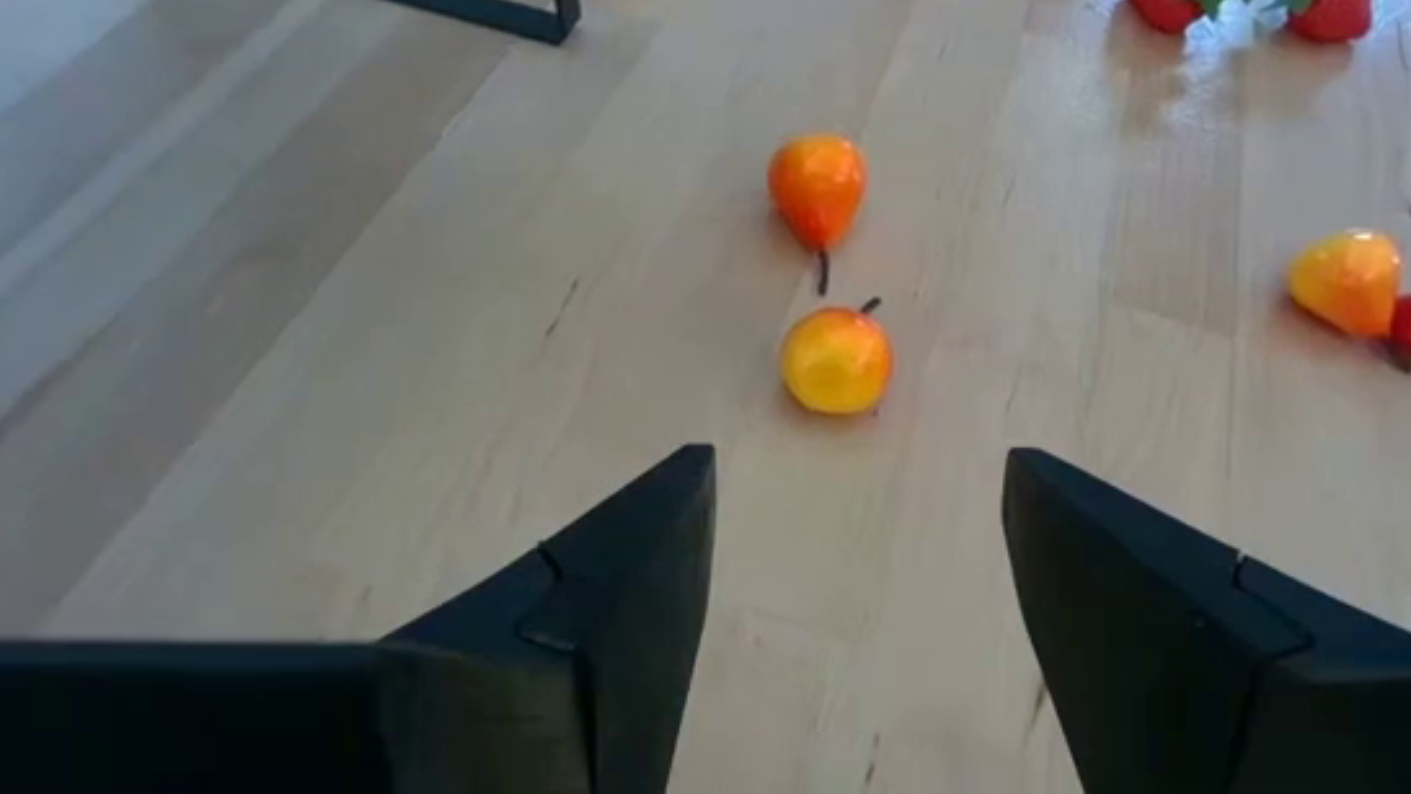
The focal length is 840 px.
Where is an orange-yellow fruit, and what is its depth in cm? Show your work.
Location: (1345, 272)
Opposite edges: (1333, 325), (1356, 232)
Size in pixels = sqrt((1356 - 1333)**2 + (325 - 232)**2) = 96 px
Physical size ~ 3.0 cm
Depth = focal length * physical size / size in pixels = 840 * 3.0 / 96 = 26.2 cm
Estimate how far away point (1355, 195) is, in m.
0.314
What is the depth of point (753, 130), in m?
0.310
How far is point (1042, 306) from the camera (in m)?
0.275
